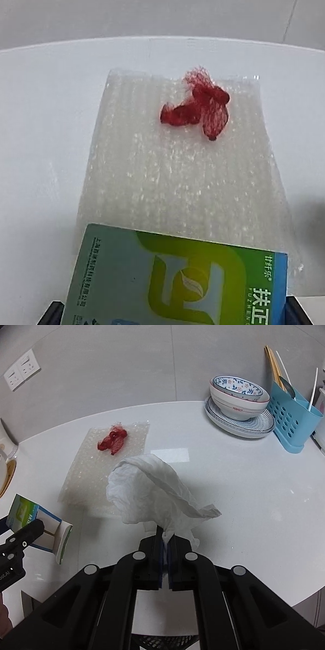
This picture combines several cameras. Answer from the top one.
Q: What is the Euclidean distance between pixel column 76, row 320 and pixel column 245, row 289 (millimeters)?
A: Approximately 55 mm.
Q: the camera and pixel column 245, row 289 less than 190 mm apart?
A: yes
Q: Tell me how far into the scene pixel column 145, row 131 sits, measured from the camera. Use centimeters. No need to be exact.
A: Roughly 33 cm.
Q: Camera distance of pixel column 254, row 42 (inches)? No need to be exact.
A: Around 18 in.
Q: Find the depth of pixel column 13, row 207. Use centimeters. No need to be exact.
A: About 27 cm from the camera.
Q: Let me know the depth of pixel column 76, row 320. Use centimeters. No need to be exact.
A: 9 cm, roughly.
